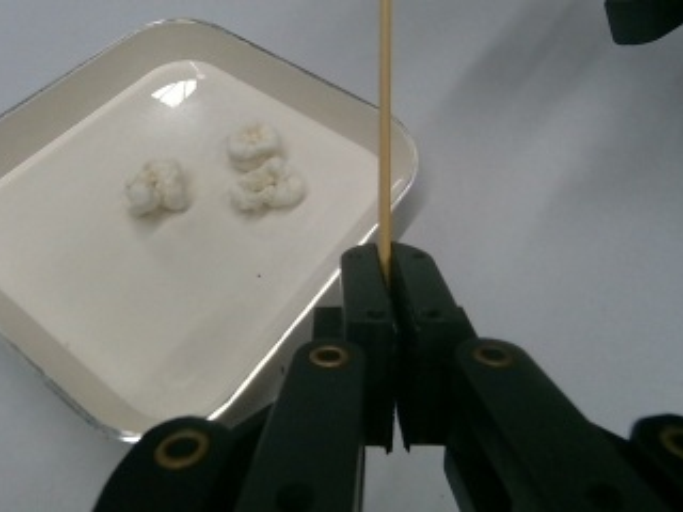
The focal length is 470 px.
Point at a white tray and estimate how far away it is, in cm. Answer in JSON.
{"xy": [148, 306], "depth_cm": 16.4}
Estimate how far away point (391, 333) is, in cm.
7.6
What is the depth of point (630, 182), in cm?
19.7
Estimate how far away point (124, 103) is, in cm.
21.2
